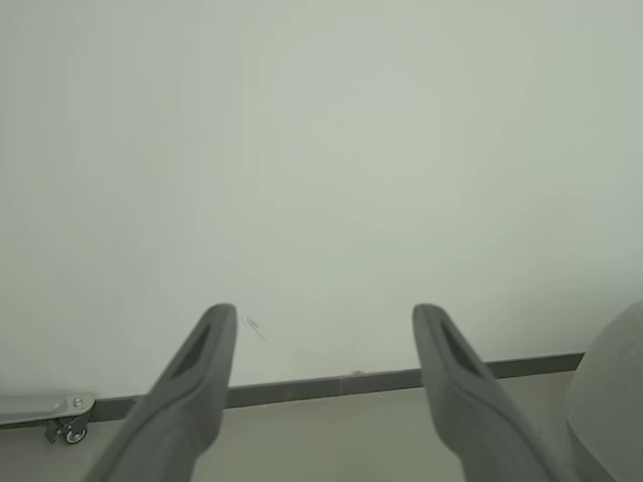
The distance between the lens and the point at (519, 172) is 0.789 metres.
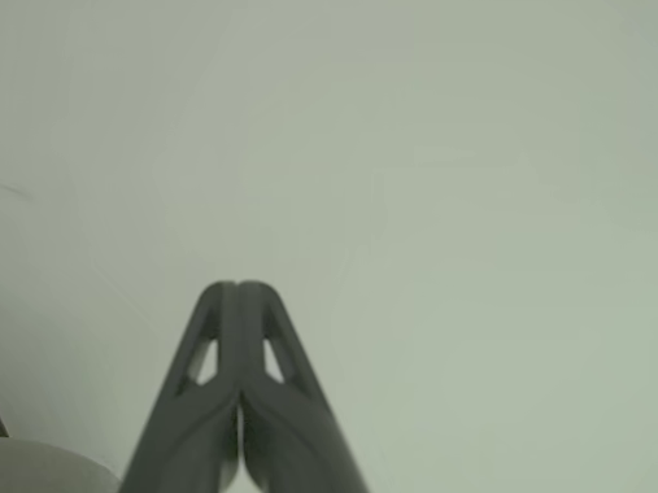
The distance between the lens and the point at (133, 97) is 0.465 metres.
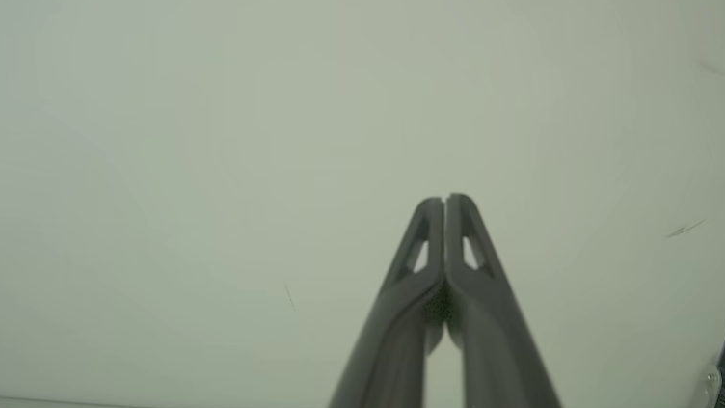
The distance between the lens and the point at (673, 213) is 0.739 metres.
